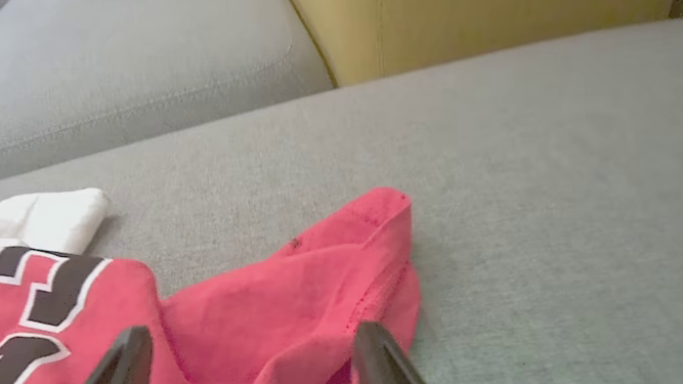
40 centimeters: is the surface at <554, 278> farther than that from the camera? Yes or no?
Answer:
No
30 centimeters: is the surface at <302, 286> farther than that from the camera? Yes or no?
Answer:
No
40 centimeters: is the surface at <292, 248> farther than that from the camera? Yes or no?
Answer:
No
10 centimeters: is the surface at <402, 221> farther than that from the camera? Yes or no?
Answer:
Yes
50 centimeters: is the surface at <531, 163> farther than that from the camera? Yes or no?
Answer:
No
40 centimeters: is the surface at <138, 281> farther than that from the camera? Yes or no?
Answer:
No
